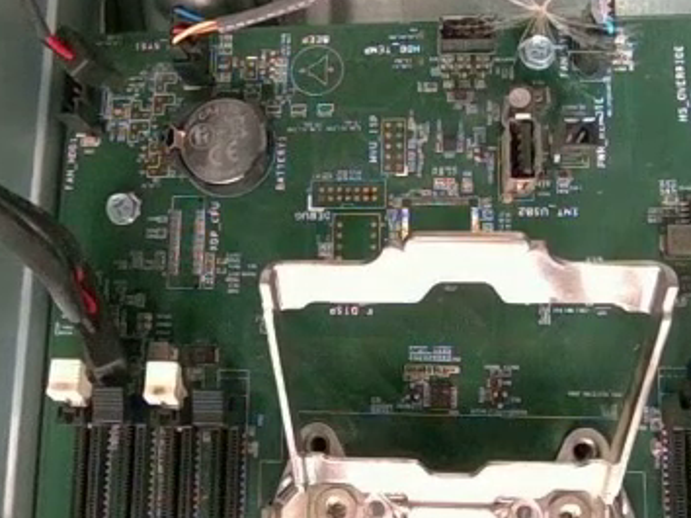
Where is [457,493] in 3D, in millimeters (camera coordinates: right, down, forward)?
(22, 47, 153)

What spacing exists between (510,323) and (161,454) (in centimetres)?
8.0

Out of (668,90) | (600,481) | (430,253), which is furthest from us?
(668,90)

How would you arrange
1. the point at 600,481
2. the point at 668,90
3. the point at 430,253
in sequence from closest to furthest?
the point at 430,253 < the point at 600,481 < the point at 668,90

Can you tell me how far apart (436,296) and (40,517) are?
0.100 m

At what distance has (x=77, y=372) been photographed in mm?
154

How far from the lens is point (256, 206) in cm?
17.7

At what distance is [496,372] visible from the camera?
165 millimetres

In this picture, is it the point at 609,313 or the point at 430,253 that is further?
the point at 609,313

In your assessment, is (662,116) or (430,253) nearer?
(430,253)

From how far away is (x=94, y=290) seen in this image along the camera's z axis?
0.507 ft

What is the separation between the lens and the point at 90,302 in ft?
0.488

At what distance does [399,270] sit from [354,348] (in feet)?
0.184

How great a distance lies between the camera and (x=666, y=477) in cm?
15.6

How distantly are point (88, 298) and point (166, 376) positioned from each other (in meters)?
0.022

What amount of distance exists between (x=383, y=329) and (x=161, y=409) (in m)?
0.050

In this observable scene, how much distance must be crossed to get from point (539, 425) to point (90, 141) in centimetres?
12.1

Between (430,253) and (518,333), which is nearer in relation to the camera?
(430,253)

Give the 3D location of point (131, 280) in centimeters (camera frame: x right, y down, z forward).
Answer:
(-4.9, 0.5, 17.6)

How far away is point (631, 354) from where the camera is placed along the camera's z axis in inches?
6.41

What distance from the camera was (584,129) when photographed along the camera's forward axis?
0.550 ft

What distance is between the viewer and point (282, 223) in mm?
175

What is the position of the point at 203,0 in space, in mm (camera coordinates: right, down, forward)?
(-37, -68, 203)
